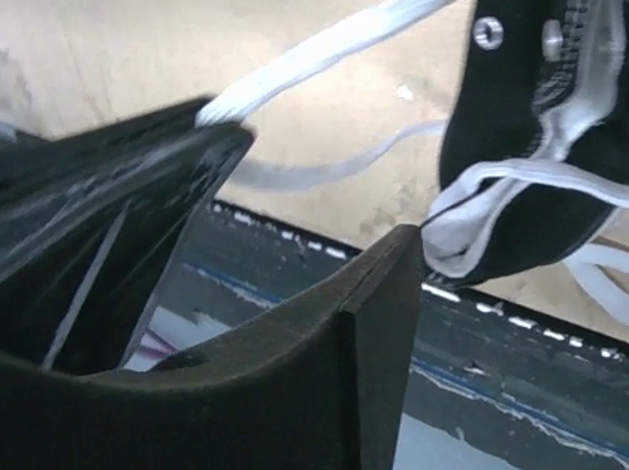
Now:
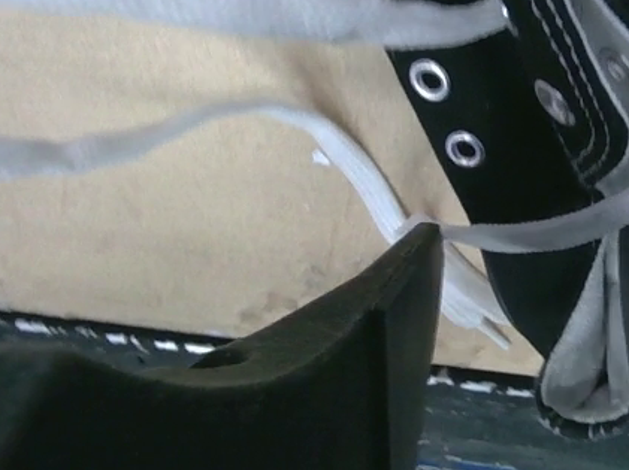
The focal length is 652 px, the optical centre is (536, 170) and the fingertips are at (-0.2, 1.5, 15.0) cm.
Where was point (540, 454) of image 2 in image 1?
[578, 409]
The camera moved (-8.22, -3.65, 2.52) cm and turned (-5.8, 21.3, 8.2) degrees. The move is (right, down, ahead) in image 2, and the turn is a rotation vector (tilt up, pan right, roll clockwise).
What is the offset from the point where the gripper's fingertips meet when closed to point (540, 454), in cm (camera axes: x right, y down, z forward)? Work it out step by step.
Match in image 1: (578, 409)
Lens distortion: small
Without the rotation = (578, 409) rotated by (5.8, -21.3, -8.2) degrees = (362, 353)
Disparity in x = 362 − 540 = -178 px
Pixels from centre = 362 − 536 = -174 px
Depth = (focal length × move right − pixels from centre × move ahead) ÷ disparity = (652 × (-8.22) − (-174) × 2.52) ÷ (-178) = (-5359.44 − (-438.48)) ÷ (-178) = -4920.96 ÷ (-178) = 27.6 cm
Right of the camera = (x − centre x) × depth ÷ focal length = (540 − 536) × 27.6 ÷ 652 = 0.2 cm
Down from the camera = (y − centre y) × depth ÷ focal length = (454 − 170) × 27.6 ÷ 652 = 12.0 cm
Offset = (right, down, depth) − fingertips = (0.2, 12.0, 27.6) − (-0.2, 1.5, 15.0) = (0.4, 10.5, 12.6) cm
Between the fingers? no
